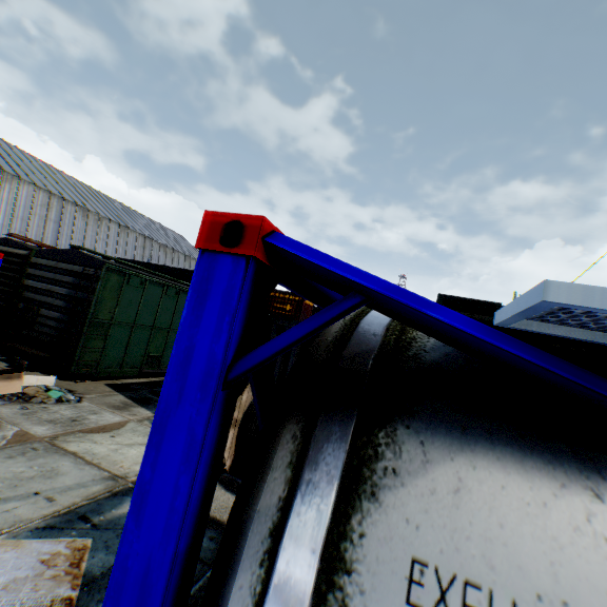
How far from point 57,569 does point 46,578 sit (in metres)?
0.12

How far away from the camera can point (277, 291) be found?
1103 inches

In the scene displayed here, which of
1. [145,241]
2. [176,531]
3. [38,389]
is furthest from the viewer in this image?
[145,241]

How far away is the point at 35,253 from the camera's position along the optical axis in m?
10.8

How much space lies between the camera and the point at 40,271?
10499mm

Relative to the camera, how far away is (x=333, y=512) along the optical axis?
983 millimetres

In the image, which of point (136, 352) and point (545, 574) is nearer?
point (545, 574)

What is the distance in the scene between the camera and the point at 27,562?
10.9 feet

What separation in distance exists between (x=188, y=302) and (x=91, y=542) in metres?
4.25

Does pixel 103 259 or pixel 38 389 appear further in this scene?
pixel 103 259

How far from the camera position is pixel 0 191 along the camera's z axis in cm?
2985

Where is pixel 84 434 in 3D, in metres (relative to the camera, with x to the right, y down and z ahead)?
(-4.12, 2.46, 6.42)

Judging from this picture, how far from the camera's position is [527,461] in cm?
97

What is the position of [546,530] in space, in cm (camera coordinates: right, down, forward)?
(61, 56, 87)

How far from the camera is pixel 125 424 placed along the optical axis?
741cm

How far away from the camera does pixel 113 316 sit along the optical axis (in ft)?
33.7

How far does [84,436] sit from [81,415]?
1202 millimetres

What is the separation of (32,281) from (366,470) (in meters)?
13.0

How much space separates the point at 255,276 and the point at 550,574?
1065mm

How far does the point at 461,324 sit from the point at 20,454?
6.75 m

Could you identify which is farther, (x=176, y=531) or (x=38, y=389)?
(x=38, y=389)

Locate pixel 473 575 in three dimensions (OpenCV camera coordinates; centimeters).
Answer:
(41, 66, 86)

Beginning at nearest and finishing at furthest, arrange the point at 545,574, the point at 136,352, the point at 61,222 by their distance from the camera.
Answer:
the point at 545,574 → the point at 136,352 → the point at 61,222
